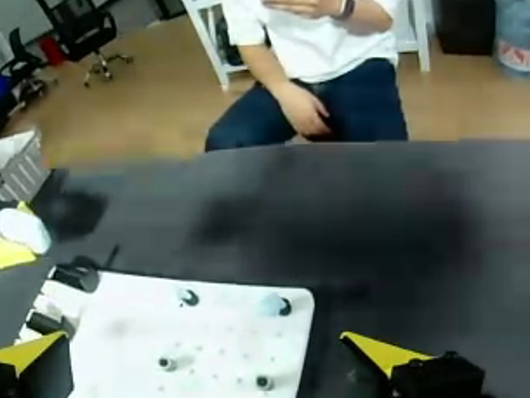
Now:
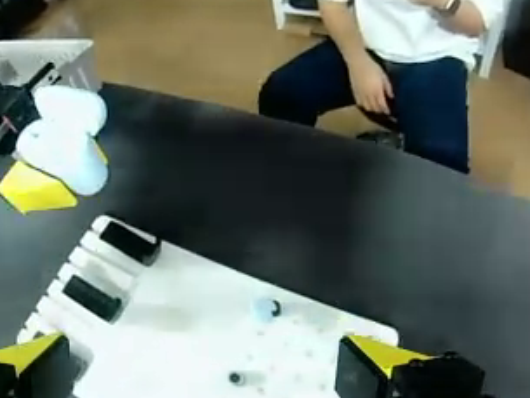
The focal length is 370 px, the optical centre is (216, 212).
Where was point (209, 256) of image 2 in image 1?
[143, 273]
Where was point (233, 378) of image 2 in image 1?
[163, 364]
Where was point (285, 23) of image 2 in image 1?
[230, 82]
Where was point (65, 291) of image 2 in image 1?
[30, 326]
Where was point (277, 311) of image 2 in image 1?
[193, 300]
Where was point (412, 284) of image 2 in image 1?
[321, 246]
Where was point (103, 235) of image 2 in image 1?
[54, 279]
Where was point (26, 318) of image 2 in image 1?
hidden
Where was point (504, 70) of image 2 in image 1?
[445, 56]
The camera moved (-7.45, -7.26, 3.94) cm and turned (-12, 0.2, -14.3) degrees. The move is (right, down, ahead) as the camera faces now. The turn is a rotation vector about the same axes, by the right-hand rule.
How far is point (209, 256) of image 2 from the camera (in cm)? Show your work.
Same point in image 1: (143, 273)
Lens distortion: small
With the camera's turn undone = (143, 273) rotated by (12, -0.2, 14.3) degrees = (139, 176)
Parallax in y = 176 - 256 = -80 px
Pixels from centre = 176 - 212 = -36 px
Depth = (focal length * move down - pixels from centre * move ahead) / parallax = (370 * (-7.26) - (-36) * 3.94) / (-80) = (-2686.2 - (-141.84)) / (-80) = -2544.36 / (-80) = 31.8 cm
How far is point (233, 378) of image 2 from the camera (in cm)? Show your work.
Same point in image 1: (163, 364)
Lens distortion: too large to triangulate
Depth ≈ 24.7 cm
